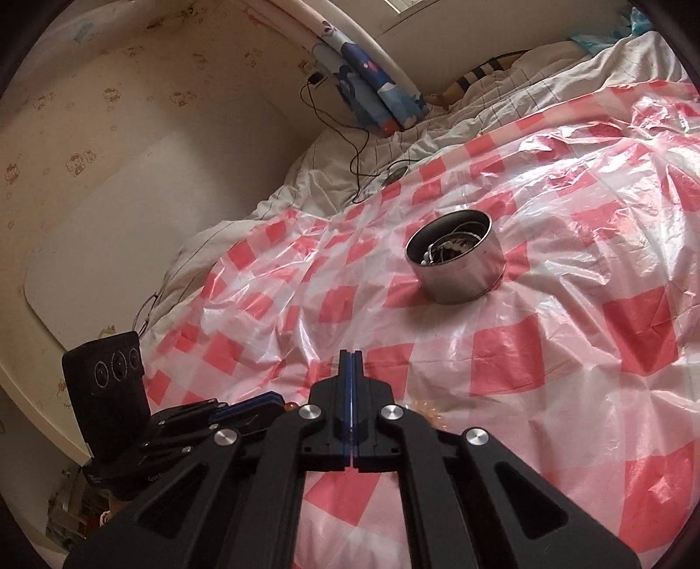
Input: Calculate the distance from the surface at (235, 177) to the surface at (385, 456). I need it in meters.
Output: 1.068 meters
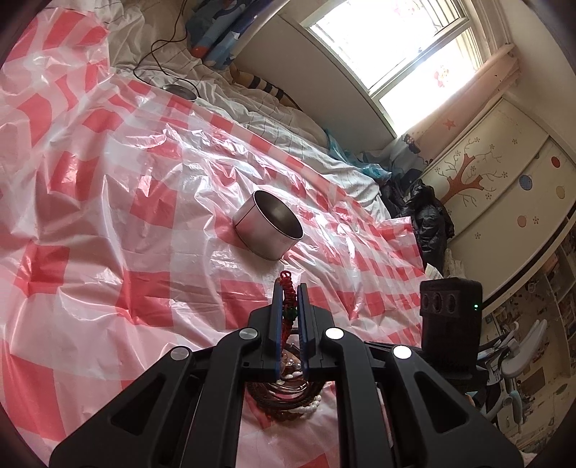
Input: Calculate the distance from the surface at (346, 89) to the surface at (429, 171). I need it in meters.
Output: 1.163 meters
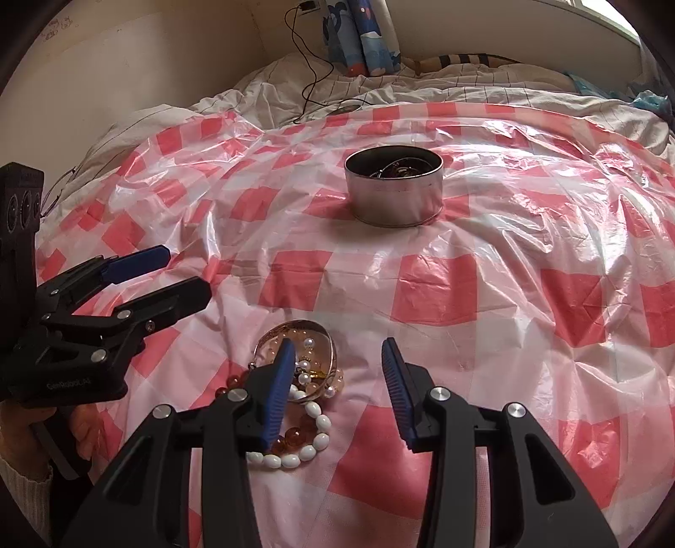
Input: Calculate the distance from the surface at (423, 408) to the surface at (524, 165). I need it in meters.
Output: 0.332 meters
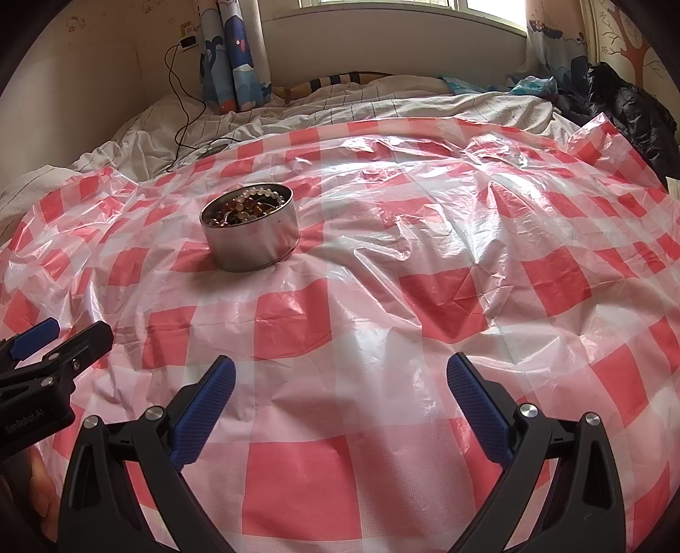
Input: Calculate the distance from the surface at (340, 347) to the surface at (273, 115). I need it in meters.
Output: 0.811 meters
